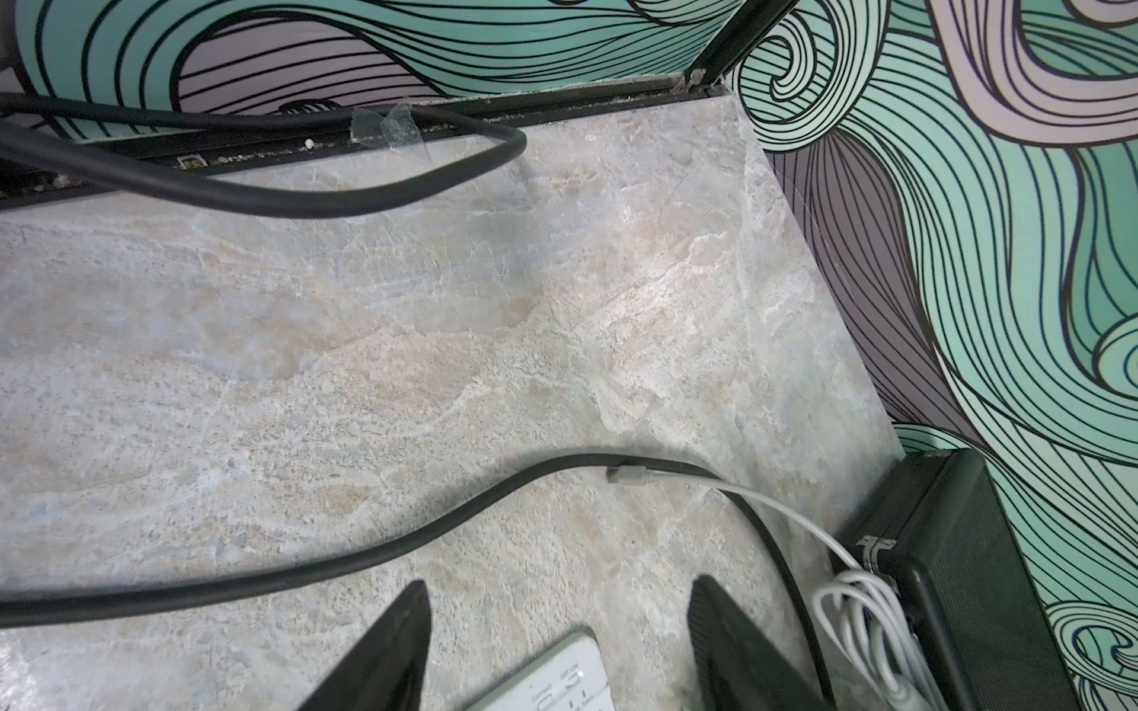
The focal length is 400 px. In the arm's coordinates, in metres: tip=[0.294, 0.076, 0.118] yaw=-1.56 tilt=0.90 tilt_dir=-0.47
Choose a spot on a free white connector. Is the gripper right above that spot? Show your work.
Free white connector: at (629, 475)
Going straight down, the gripper lands at: (441, 542)
Gap right in the image ≈ 0.112 m
Gap up in the image ≈ 0.031 m
Image right, in the arm's axes = (cos(yaw), sin(yaw)) = (cos(-1.56), sin(-1.56)) = (0.011, -1.000)
Image up, in the arm's axes = (-sin(yaw), cos(yaw)) = (1.000, 0.011)
Move = gap right × image right + gap up × image up = 0.112 × (0.011, -1.000) + 0.031 × (1.000, 0.011) = (0.032, -0.112) m
Goal = tip + move = (0.294, 0.076) + (0.032, -0.112) = (0.326, -0.036) m
Length of the move = √(0.032² + (-0.112)²) = 0.116 m
Lined up (within 0.02 m)? 0.116 ≥ 0.02, so no
